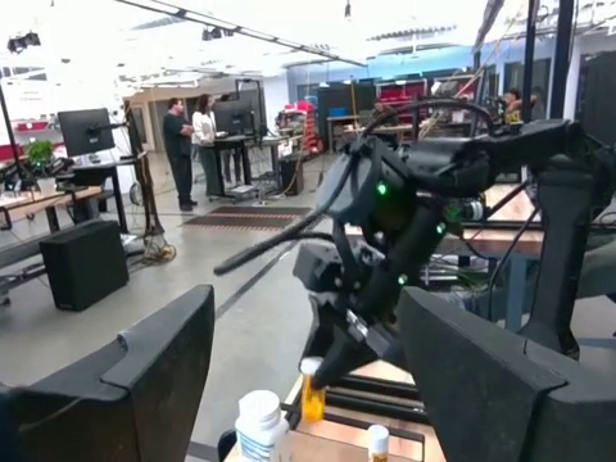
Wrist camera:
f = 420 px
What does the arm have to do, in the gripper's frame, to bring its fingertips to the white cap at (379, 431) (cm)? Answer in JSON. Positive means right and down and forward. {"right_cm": 8.3, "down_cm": 24.7, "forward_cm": 20.1}
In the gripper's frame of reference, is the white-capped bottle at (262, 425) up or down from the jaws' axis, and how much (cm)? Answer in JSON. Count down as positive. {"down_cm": 25.6}
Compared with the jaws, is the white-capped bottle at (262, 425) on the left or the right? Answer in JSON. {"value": "left"}
